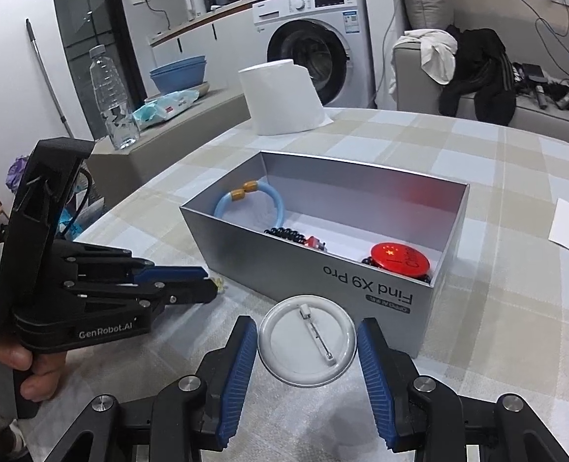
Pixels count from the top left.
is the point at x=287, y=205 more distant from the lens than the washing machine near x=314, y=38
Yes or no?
no
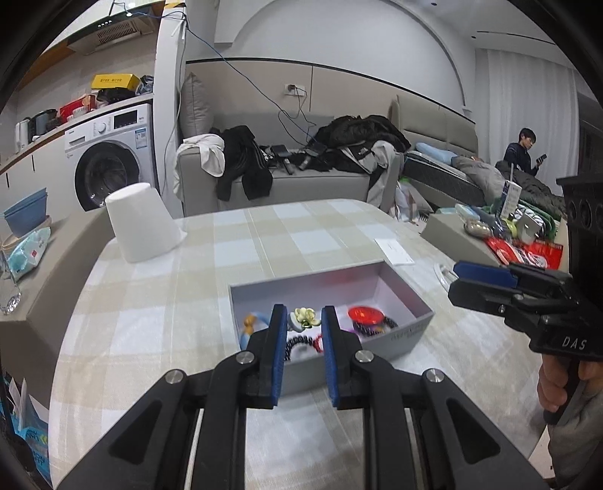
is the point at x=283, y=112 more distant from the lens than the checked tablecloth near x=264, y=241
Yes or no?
yes
